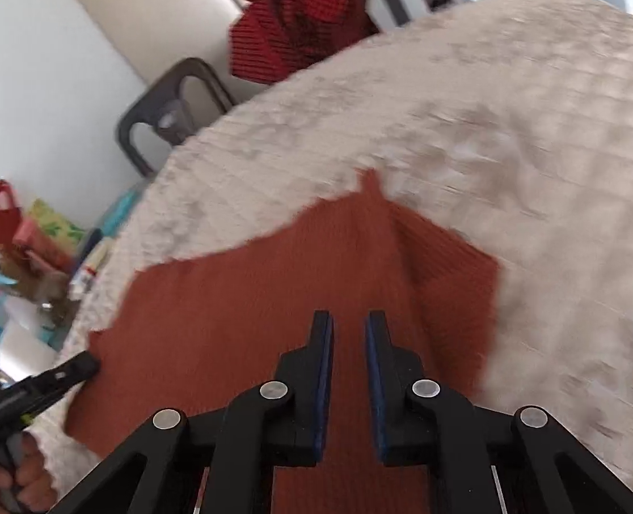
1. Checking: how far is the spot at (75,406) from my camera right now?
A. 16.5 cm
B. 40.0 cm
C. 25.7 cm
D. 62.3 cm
C. 25.7 cm
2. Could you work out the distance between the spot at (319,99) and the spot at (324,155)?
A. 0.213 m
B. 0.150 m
B. 0.150 m
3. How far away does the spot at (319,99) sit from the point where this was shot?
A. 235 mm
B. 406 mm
B. 406 mm
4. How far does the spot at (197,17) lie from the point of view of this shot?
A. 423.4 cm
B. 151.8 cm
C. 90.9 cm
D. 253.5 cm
C. 90.9 cm
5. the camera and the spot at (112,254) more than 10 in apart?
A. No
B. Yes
B. Yes
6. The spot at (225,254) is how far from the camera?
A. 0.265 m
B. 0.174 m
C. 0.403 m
A. 0.265 m
